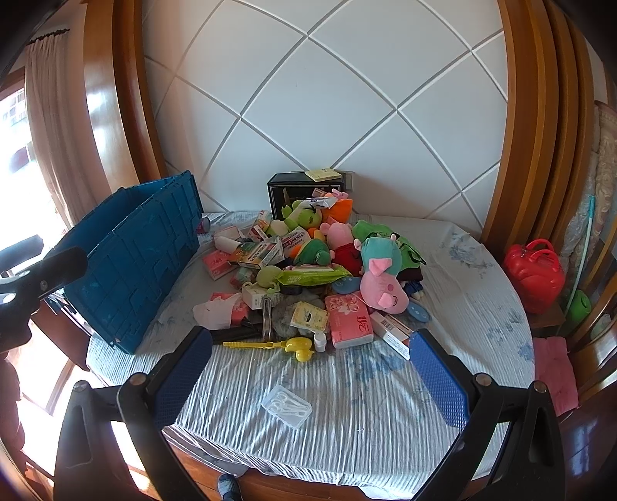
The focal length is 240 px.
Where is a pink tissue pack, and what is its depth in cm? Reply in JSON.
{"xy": [350, 322], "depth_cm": 49.6}
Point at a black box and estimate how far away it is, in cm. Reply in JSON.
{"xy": [288, 187], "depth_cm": 83.0}
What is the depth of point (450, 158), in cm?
73.8
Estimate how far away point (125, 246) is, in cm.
44.4
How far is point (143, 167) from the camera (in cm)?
88.9
